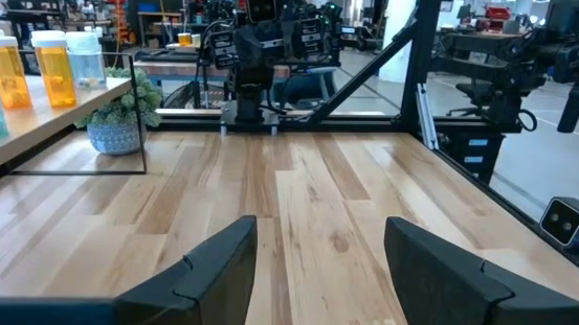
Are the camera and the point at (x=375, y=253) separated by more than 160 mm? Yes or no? Yes
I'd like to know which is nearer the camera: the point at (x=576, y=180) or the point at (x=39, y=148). The point at (x=39, y=148)
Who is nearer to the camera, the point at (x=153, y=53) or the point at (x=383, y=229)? The point at (x=383, y=229)
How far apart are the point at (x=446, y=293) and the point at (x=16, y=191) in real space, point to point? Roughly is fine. Approx. 576 mm
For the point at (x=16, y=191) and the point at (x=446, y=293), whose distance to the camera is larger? The point at (x=16, y=191)
